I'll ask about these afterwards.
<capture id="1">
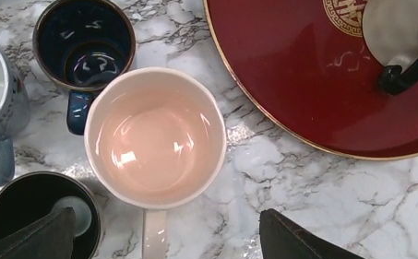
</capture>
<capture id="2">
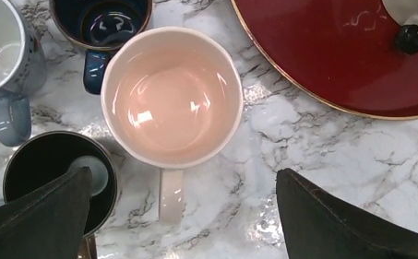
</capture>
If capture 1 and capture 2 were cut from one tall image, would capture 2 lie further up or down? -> down
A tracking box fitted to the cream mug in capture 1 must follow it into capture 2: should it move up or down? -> up
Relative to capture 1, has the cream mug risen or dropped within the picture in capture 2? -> risen
